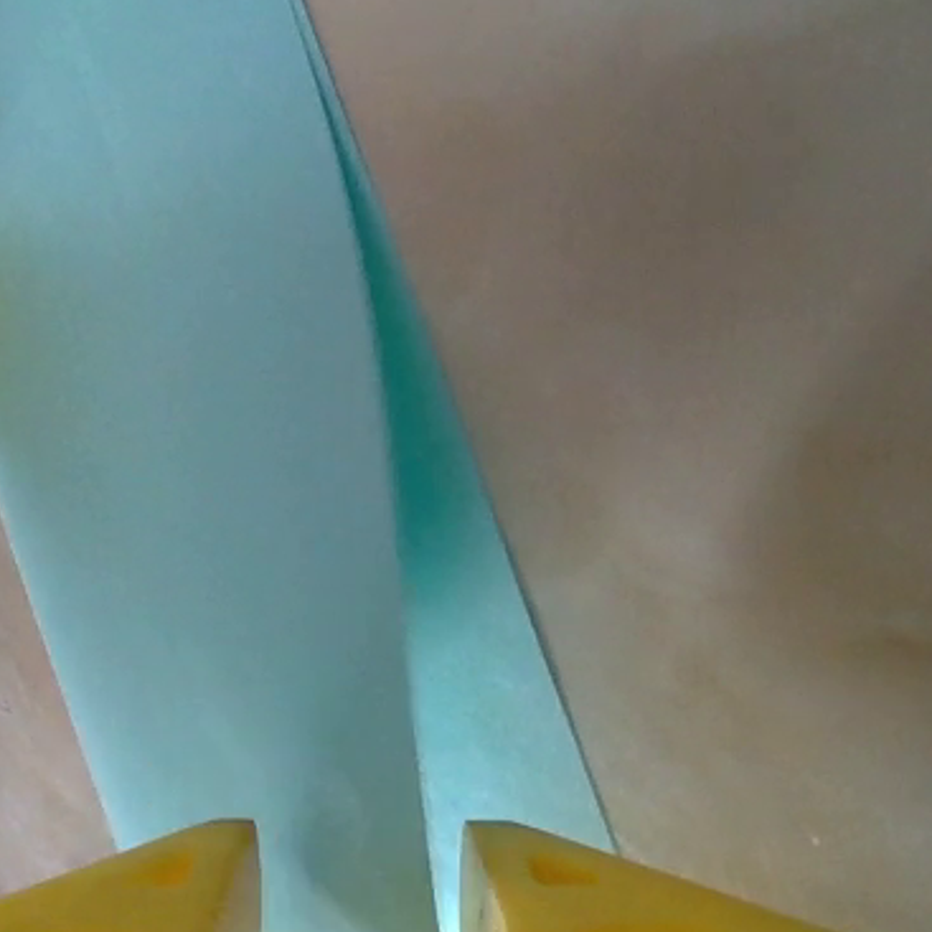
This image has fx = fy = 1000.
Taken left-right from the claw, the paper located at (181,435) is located 0.8in to the left.
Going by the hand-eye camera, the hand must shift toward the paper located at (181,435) up.
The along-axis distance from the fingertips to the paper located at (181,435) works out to 1.7in.
